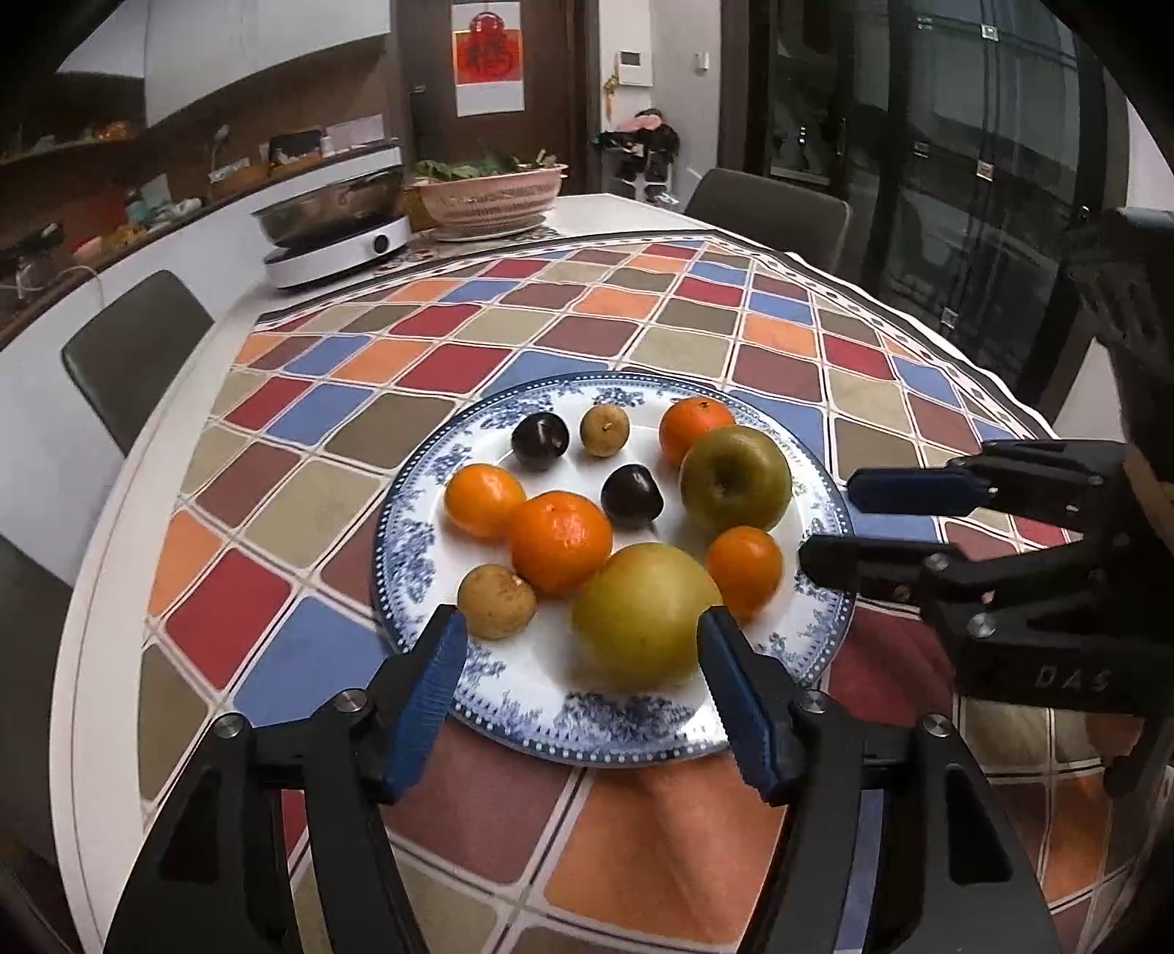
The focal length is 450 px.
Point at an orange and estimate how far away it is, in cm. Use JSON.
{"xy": [560, 538], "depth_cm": 16.0}
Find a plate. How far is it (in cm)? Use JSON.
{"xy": [527, 690], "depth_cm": 14.3}
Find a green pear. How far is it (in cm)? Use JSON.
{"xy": [735, 475], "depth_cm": 16.8}
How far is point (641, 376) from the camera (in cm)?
27.1
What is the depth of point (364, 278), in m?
0.522
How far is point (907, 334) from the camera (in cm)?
38.7
